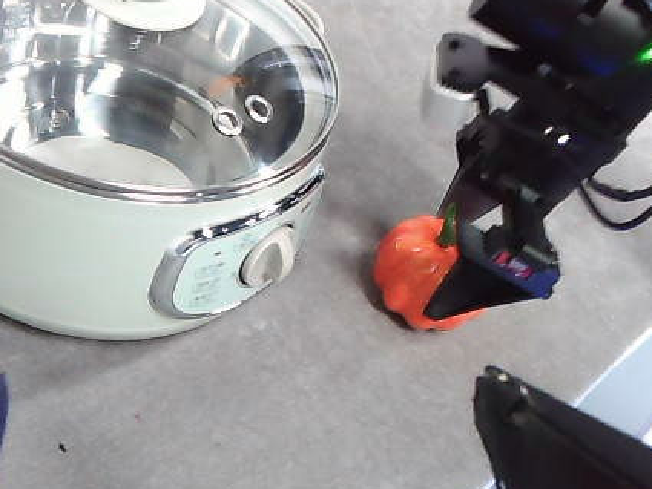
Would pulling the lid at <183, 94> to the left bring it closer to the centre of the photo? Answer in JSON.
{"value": "no"}
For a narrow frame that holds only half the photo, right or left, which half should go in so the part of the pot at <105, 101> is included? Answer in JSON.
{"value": "left"}
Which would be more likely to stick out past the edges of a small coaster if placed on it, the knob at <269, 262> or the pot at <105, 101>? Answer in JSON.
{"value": "the pot"}
